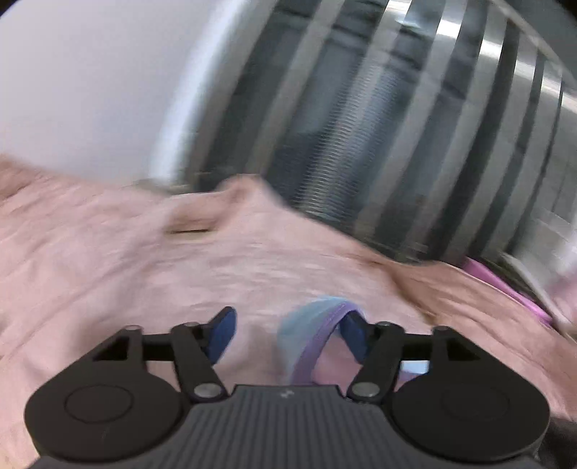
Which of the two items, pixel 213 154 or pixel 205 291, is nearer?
pixel 205 291

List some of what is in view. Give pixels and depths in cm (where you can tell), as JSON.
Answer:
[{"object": "white wall", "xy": [79, 79]}, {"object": "small garment", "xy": [307, 331]}, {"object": "pink jacket", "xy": [144, 260], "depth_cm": 26.5}]

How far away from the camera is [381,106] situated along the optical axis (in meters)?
0.57

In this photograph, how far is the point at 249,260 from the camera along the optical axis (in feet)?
1.29

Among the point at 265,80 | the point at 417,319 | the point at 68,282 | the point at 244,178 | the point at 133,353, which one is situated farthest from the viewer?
the point at 265,80

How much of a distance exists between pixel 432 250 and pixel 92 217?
0.77 metres

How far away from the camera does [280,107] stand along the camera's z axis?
0.53 m

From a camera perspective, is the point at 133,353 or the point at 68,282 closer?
the point at 133,353

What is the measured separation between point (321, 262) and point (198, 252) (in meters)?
0.23

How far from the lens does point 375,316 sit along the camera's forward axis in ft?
1.27

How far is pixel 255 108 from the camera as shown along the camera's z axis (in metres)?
0.56

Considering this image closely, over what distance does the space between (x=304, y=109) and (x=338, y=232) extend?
0.956ft

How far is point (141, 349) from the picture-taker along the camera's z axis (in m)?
0.07

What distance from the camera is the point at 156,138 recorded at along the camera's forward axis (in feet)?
1.87

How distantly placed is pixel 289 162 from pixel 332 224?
0.602ft

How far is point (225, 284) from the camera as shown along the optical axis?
1.038ft

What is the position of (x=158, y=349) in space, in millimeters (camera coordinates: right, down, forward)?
(-46, 36, 83)

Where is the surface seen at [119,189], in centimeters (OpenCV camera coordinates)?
(-27.5, -9.1, 37.1)
